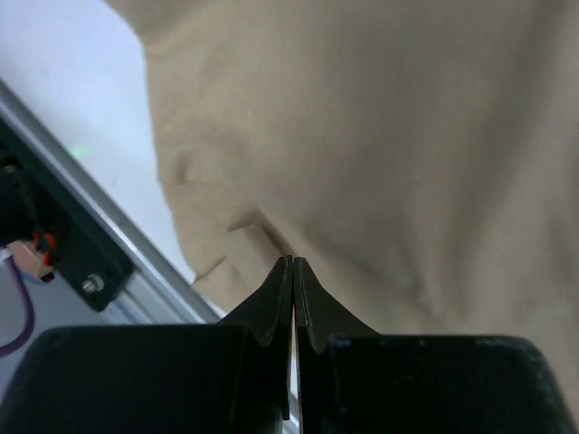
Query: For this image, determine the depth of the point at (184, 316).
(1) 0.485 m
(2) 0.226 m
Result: 2
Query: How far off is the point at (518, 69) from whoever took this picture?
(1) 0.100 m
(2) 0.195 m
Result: 1
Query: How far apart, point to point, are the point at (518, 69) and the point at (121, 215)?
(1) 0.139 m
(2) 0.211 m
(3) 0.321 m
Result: 2
